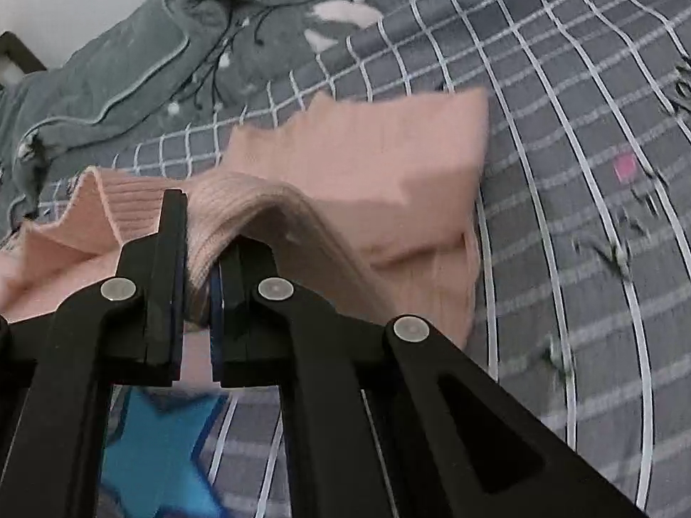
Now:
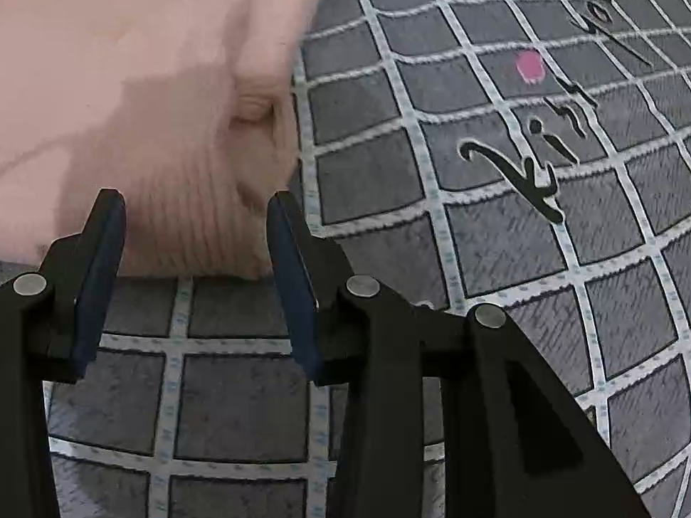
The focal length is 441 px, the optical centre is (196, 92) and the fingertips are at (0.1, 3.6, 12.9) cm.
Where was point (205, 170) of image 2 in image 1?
[418, 288]
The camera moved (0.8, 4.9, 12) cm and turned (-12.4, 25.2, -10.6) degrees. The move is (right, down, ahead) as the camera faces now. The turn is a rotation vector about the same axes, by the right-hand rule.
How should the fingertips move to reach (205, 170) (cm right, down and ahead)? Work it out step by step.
Same point in image 1: (418, 288)
Lens distortion: too large to triangulate
Depth by eye ≈ 12.8 cm
Right of the camera = (x - centre x) · depth / focal length = (205 - 196) · 12.8 / 441 = 0.3 cm
Down from the camera = (y - centre y) · depth / focal length = (170 - 92) · 12.8 / 441 = 2.3 cm
Offset = (right, down, depth) - fingertips = (0.3, 2.3, 12.8) - (0.1, 3.6, 12.9) = (0.2, -1.3, -0.1) cm
Would closing now pinch that exact spot? maybe
